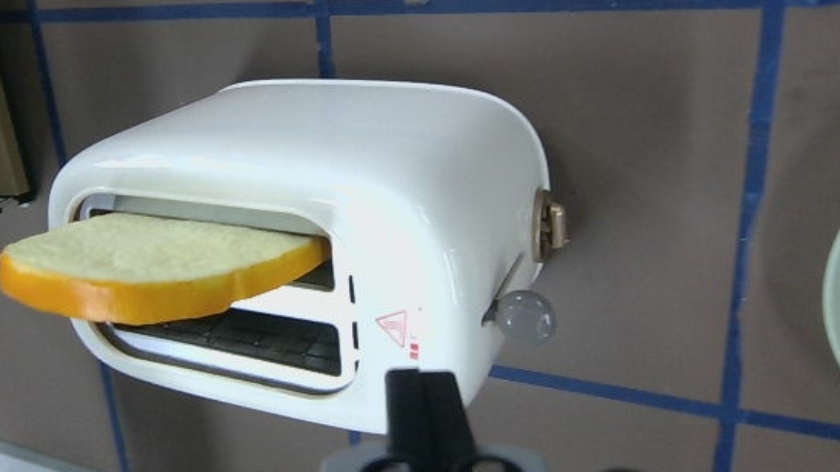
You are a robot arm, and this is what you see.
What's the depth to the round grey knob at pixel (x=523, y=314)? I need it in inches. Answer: 11.4
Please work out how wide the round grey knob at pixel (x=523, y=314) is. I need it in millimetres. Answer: 24
